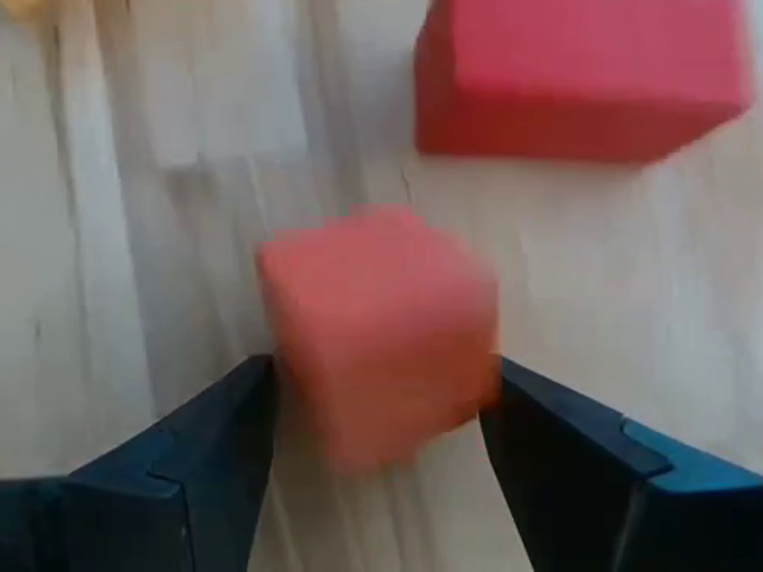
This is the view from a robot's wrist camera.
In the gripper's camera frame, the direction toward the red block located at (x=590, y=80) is up.
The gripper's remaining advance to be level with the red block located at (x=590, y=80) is 1 cm.
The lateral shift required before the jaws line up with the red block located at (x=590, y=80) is 4 cm to the right.
